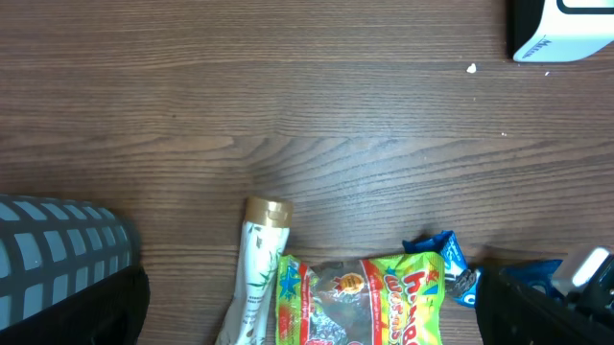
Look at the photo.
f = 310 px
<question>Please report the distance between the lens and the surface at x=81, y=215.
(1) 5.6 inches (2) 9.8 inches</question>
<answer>2</answer>
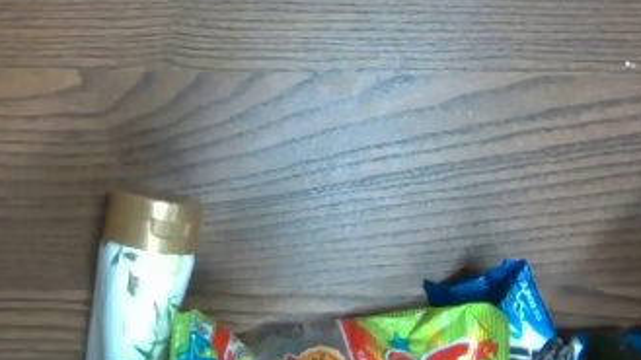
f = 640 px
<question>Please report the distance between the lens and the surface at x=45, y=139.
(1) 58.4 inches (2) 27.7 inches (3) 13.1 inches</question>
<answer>3</answer>
